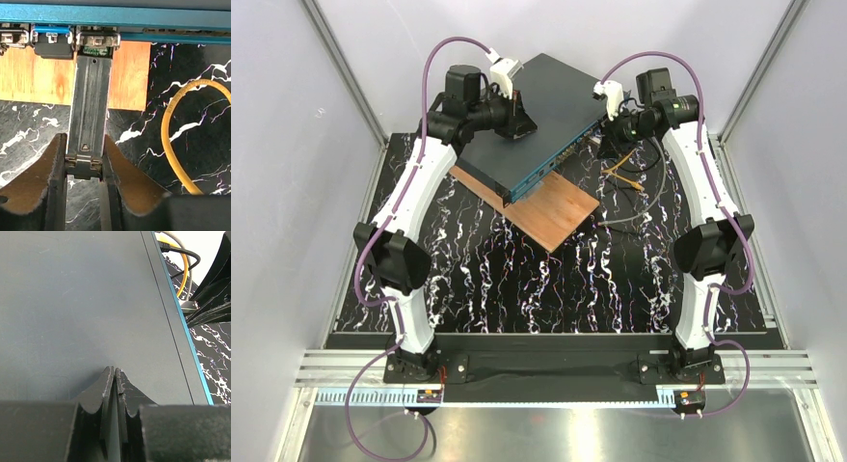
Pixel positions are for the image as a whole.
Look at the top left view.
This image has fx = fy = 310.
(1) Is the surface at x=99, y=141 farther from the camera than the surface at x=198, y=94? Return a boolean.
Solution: false
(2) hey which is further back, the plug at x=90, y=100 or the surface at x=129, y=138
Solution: the surface at x=129, y=138
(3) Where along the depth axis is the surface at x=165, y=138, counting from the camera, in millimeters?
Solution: about 239 mm
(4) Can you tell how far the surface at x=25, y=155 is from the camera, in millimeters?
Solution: about 414 mm
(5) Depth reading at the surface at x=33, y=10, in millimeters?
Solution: about 87 mm
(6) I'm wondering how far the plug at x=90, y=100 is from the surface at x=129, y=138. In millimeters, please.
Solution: about 298 mm
